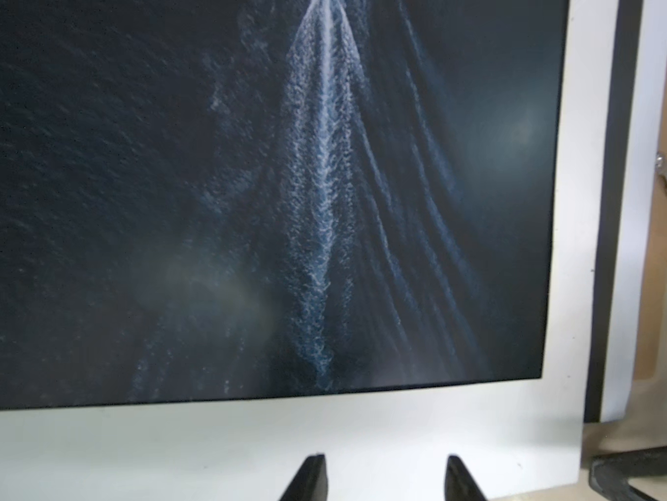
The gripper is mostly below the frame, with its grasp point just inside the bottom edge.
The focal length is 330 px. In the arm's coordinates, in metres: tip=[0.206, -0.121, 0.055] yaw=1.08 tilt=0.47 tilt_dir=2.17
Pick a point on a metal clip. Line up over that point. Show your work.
Metal clip: at (665, 169)
Where the gripper would land: (357, 415)
Offset right in the image ≈ 0.149 m
Offset up in the image ≈ 0.099 m
Image right, in the arm's axes = (cos(yaw), sin(yaw)) = (cos(1.08), sin(1.08)) = (0.471, 0.882)
Image up, in the arm's axes = (-sin(yaw), cos(yaw)) = (-0.882, 0.471)
Move = offset right × image right + offset up × image up = 0.149 × (0.471, 0.882) + 0.099 × (-0.882, 0.471) = (-0.017, 0.178) m
Goal = tip + move = (0.206, -0.121) + (-0.017, 0.178) = (0.189, 0.057) m
Distance to move = √((-0.017)² + 0.178²) = 0.179 m
Lined up already (within 0.02 m)? 0.179 ≥ 0.02, so no
